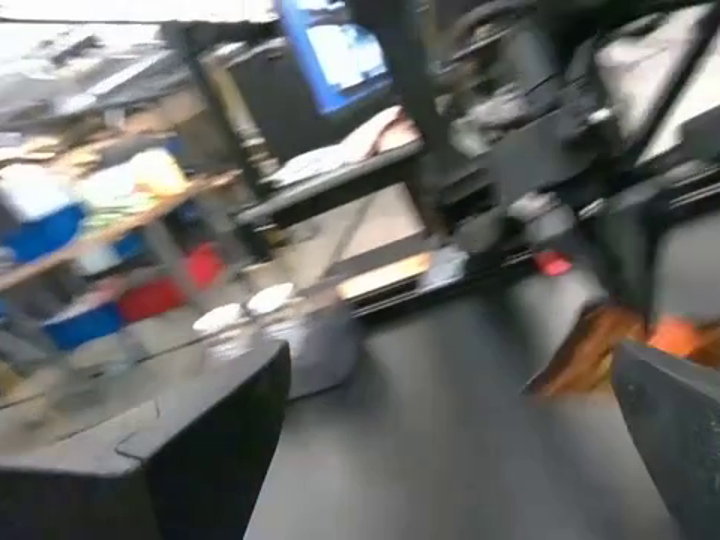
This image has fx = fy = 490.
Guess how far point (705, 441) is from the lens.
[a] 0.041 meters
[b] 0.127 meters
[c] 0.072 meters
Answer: c
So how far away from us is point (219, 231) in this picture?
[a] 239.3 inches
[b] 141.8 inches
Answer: b
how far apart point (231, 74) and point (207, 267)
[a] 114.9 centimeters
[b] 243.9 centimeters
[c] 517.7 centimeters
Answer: b
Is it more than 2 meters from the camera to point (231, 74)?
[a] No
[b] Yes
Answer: a
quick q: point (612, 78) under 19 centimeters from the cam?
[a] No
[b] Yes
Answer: a
